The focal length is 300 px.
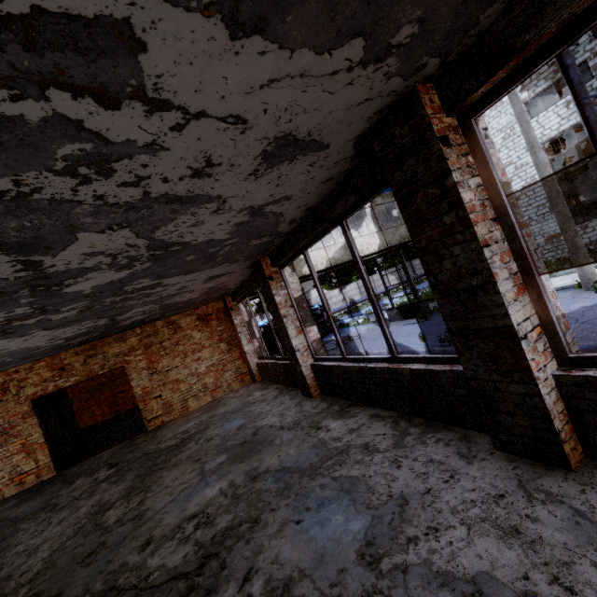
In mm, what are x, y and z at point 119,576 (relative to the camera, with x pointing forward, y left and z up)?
(3039, 1819, -2835)

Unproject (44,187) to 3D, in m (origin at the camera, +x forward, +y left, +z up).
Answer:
(1.92, 1.63, 0.71)

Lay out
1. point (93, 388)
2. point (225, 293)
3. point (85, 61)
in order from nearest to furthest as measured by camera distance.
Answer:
1. point (85, 61)
2. point (225, 293)
3. point (93, 388)

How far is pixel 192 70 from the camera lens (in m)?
1.50

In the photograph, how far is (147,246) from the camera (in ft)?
11.5

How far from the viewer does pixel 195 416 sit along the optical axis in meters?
8.86

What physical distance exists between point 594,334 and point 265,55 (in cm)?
930

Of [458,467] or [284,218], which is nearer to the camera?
[458,467]

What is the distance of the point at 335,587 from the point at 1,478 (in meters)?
10.4

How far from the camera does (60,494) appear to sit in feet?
21.0

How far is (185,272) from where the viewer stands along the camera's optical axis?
5.29m

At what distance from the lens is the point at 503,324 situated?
7.70ft

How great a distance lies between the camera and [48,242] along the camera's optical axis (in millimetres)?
2586

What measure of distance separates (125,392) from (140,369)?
30.3 feet

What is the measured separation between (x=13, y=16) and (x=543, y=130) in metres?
23.4

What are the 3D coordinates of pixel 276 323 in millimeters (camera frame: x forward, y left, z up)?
(6785, 498, -562)

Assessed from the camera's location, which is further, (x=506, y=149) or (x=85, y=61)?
(x=506, y=149)

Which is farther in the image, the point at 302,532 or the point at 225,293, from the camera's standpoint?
the point at 225,293

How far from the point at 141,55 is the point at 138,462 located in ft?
24.9

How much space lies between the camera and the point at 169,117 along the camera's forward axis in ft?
5.69

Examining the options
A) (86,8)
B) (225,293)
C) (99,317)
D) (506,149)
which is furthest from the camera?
(506,149)

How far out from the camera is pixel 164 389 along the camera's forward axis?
32.0ft

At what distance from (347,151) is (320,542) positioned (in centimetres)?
359
